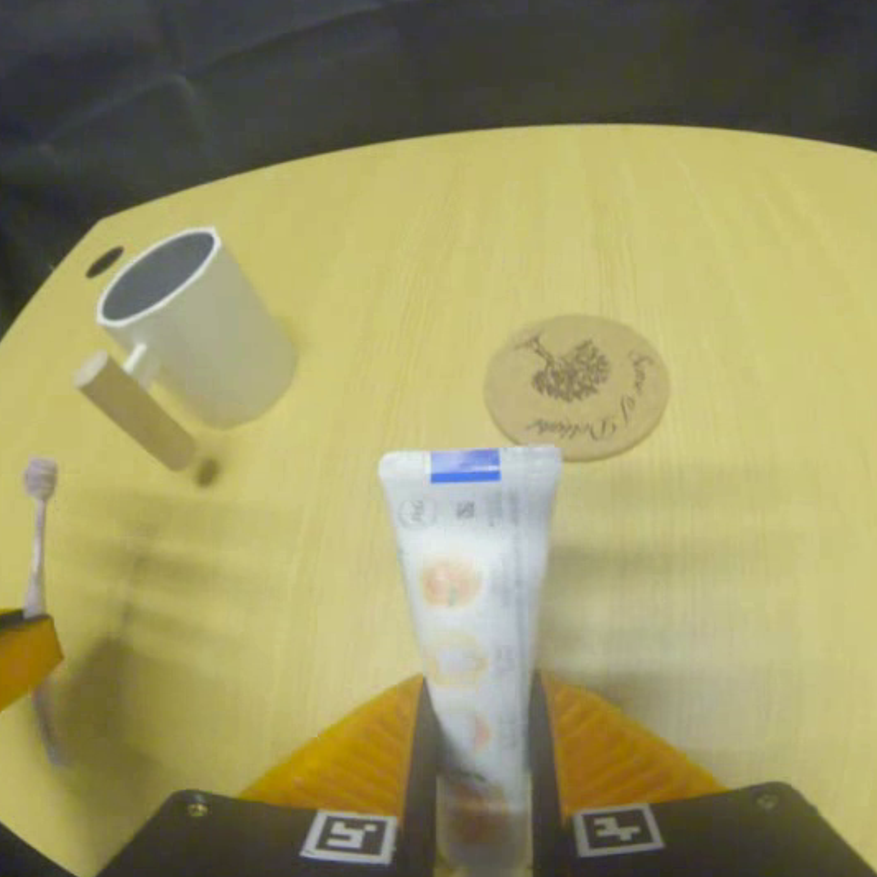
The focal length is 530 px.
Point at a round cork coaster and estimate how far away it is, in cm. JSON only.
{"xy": [575, 387], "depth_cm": 24.3}
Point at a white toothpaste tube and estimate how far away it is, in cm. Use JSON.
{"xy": [471, 497], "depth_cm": 11.0}
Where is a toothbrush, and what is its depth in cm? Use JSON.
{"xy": [40, 477], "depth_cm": 16.3}
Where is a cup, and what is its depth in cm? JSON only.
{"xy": [193, 329], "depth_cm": 21.3}
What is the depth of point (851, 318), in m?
0.244
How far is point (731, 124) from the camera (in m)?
0.407
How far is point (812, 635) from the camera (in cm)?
16.6
